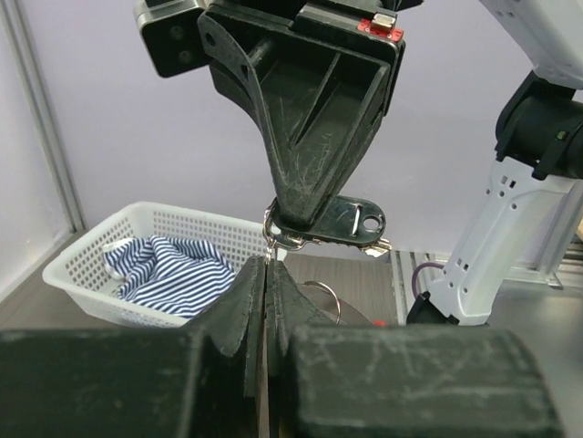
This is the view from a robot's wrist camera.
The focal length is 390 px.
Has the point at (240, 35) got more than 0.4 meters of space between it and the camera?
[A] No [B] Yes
A
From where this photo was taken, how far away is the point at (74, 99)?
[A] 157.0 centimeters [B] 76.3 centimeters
B
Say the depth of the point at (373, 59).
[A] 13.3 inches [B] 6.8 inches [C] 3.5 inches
B
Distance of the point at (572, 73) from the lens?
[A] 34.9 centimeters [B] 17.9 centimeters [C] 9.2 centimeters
A
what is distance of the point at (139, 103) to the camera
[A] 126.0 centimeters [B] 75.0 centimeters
B
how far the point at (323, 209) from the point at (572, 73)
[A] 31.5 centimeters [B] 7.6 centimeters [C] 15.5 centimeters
A
